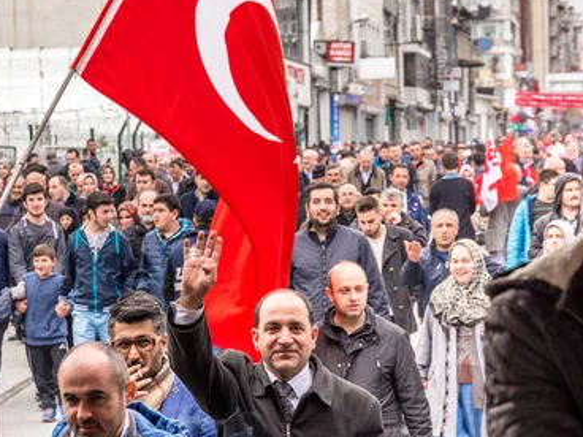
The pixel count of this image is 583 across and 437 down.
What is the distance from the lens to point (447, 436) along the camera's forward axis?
9.10m

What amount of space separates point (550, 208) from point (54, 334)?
401cm

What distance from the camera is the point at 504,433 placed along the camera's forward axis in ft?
7.74

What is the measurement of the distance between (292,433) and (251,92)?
2.29 m

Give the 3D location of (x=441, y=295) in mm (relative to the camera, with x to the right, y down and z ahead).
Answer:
(850, 437, 9010)

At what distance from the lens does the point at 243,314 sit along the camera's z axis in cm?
663

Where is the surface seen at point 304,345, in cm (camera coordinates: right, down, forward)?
(5, 43, 534)

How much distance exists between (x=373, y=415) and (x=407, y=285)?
6.79m

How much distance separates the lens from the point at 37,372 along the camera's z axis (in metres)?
12.5

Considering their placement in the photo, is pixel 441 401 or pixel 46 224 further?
pixel 46 224

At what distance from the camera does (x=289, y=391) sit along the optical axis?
522cm

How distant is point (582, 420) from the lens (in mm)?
2338

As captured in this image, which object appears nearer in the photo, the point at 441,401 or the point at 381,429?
the point at 381,429

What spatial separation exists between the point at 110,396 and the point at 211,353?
590 millimetres

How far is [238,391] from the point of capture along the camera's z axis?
5.18 meters

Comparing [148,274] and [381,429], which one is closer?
[381,429]

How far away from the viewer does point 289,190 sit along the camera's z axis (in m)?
6.92

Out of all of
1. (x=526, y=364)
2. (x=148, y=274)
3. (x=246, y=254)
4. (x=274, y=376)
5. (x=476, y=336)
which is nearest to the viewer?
(x=526, y=364)

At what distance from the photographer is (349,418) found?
17.0 ft

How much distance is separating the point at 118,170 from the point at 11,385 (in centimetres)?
2102

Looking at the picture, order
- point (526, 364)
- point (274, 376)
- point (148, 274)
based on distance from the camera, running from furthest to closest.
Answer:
point (148, 274)
point (274, 376)
point (526, 364)

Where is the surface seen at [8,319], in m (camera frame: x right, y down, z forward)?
(-2.19, 0.78, 12.18)

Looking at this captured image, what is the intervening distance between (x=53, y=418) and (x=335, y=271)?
18.0 feet
